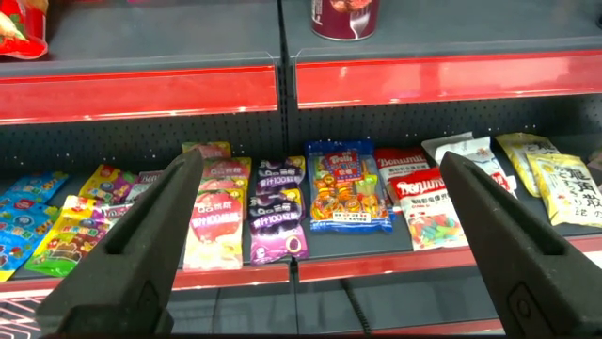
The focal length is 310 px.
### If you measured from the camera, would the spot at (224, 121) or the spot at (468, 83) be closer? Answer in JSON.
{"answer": "spot at (468, 83)"}

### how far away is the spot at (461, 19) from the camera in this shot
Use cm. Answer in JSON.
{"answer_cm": 31}

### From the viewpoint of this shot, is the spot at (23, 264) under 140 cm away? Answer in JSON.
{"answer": true}

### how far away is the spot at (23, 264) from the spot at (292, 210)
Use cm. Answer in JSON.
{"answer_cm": 53}

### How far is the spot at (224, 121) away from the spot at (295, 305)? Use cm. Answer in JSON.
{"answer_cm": 58}

